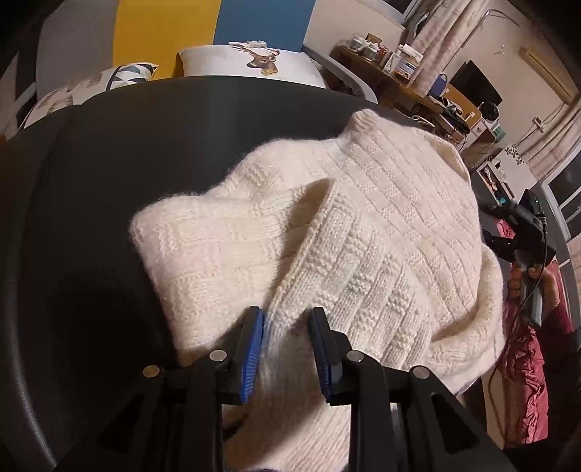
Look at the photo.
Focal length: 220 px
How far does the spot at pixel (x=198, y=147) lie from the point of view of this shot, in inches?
7.1 inches
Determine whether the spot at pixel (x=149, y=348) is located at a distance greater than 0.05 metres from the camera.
yes
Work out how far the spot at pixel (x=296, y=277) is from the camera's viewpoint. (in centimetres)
12.4 centimetres
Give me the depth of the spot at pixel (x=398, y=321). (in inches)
4.8 inches
